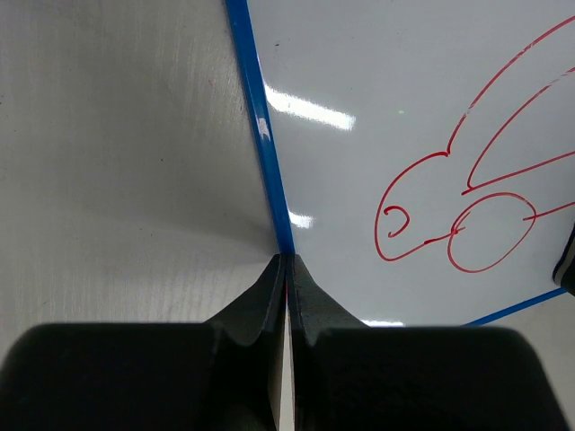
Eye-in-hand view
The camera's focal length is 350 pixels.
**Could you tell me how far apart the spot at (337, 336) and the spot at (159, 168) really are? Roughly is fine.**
0.11 metres

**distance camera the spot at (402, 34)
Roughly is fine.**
0.13 metres

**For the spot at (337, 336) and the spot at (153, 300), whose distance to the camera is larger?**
the spot at (153, 300)

